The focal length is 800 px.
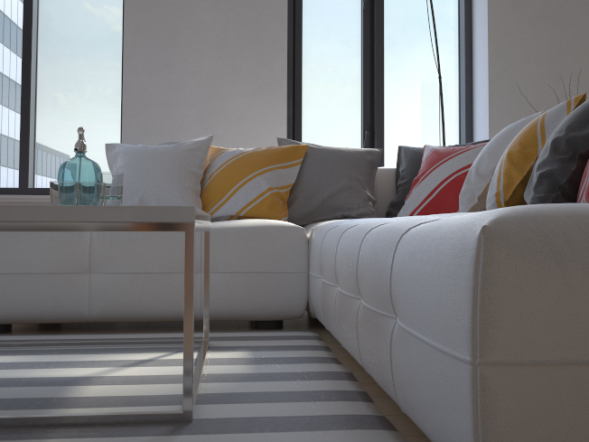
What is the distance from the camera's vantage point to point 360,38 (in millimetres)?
5489

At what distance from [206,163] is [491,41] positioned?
2.21 m

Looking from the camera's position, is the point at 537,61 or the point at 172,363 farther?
the point at 537,61

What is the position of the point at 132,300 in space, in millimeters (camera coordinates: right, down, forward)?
(-609, 298, 3080)

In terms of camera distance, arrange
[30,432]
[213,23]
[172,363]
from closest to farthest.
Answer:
1. [30,432]
2. [172,363]
3. [213,23]

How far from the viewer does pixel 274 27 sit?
4978mm

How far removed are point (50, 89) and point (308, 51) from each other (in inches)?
68.2

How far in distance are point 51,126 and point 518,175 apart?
3.63 m

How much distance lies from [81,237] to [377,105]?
2788 millimetres

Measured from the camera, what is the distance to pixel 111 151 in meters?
3.99

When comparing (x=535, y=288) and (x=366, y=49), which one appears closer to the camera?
(x=535, y=288)

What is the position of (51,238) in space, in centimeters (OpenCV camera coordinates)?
(-91, 6, 307)

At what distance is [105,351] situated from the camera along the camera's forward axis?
259cm

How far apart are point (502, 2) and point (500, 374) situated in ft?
14.9

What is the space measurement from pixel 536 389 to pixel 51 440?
929 mm

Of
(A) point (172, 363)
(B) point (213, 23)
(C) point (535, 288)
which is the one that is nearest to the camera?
(C) point (535, 288)

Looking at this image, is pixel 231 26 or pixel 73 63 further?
pixel 73 63

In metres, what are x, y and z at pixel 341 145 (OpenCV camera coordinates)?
(0.33, -0.52, 5.47)

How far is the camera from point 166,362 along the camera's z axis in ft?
7.73

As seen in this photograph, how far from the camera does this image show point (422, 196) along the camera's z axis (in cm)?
359

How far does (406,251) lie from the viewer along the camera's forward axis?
138 centimetres

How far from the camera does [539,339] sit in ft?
3.23

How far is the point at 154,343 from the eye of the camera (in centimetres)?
270
